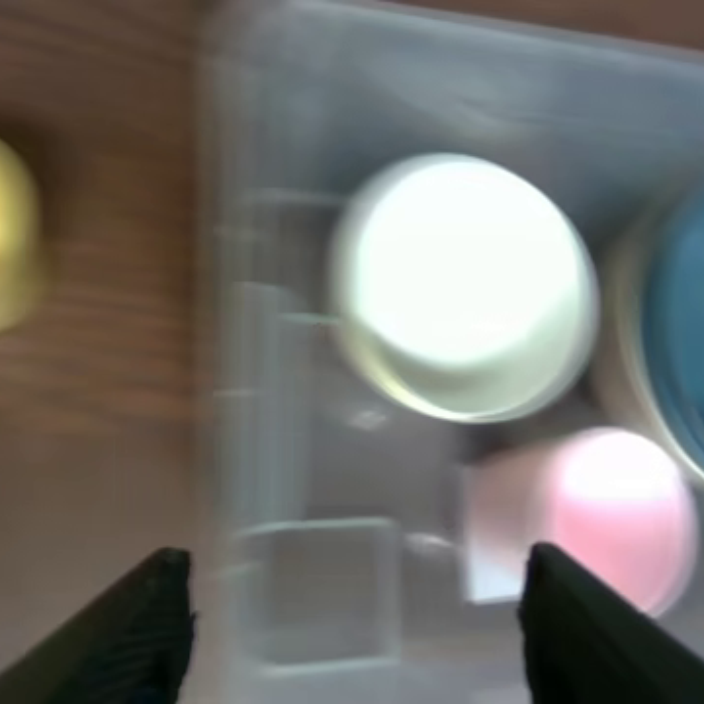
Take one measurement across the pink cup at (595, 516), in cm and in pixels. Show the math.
Actual size ≈ 10.9 cm
Endpoints: (465, 501), (696, 529)
Size in pixels = sqrt((696 - 465)^2 + (529 - 501)^2) = 233 px
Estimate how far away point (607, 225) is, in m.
0.365
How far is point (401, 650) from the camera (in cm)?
32.0
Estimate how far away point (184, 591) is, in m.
0.095
